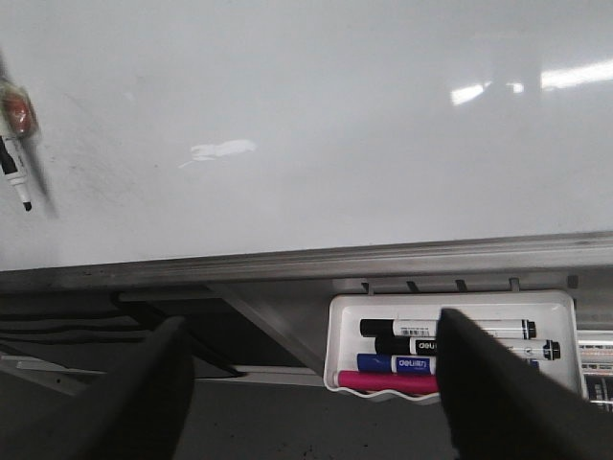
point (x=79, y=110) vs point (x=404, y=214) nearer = point (x=404, y=214)
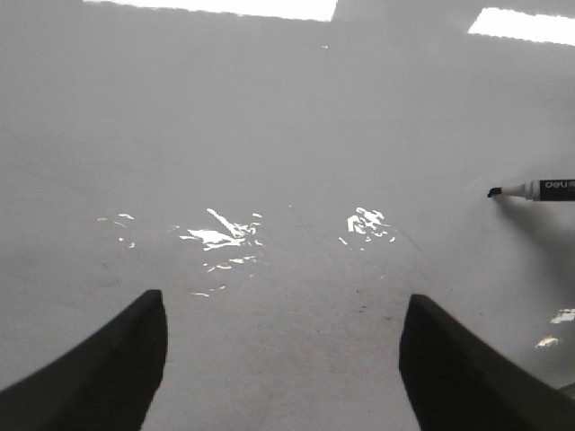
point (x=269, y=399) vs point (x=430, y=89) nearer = point (x=269, y=399)
